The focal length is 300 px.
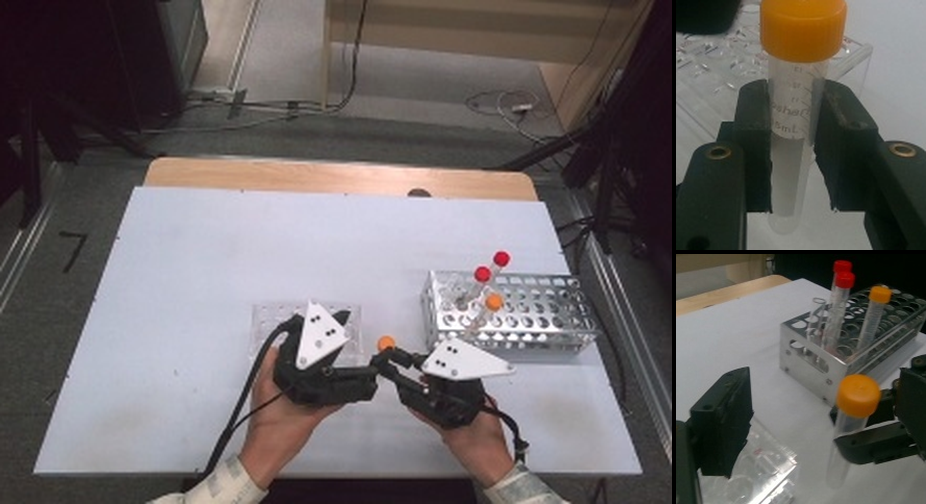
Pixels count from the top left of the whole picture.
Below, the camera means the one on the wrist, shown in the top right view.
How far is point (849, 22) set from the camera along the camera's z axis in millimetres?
328

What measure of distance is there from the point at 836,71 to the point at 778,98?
9.1 centimetres

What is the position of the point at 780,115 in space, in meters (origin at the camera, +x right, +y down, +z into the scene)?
(-0.006, -0.003, 0.083)

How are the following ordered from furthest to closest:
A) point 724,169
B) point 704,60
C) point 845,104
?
point 704,60 → point 845,104 → point 724,169

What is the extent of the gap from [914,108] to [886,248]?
198 millimetres

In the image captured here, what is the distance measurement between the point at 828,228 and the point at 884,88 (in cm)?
13.3

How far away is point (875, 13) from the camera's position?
34.4 cm

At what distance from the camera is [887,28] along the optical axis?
32.5 centimetres

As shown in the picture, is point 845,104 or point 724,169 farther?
point 845,104

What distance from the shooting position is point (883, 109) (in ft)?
0.818

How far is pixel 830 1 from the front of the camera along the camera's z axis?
6.7 cm

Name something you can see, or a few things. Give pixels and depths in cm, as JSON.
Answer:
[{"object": "orange cap", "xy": [802, 21], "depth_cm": 6.3}]

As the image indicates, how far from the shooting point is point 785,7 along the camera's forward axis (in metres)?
0.065

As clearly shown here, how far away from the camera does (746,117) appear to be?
77mm

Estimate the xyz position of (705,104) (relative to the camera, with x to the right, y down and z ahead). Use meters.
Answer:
(-0.076, -0.017, 0.236)

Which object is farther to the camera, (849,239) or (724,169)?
(849,239)

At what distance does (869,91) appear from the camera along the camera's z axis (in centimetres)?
26.2
